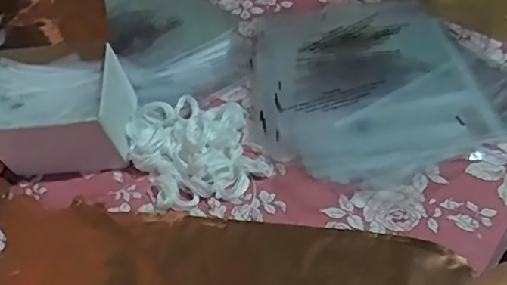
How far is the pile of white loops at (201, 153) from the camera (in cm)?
50.7
